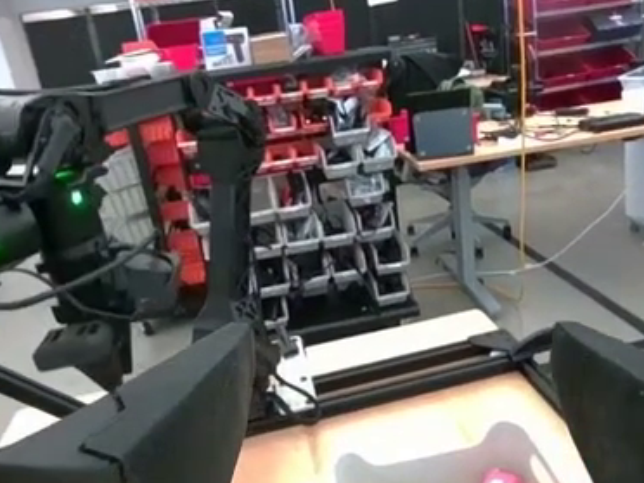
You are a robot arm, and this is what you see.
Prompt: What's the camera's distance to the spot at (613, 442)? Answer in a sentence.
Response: The depth of the spot at (613, 442) is 82 mm.

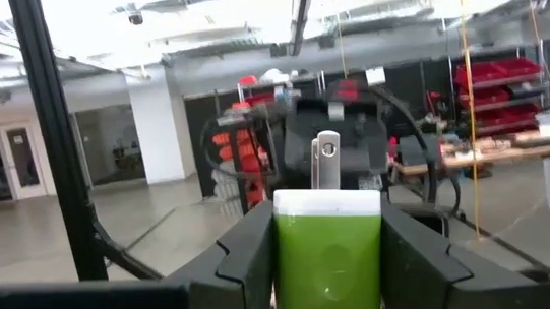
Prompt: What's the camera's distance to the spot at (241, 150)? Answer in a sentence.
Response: The depth of the spot at (241, 150) is 2594 mm.

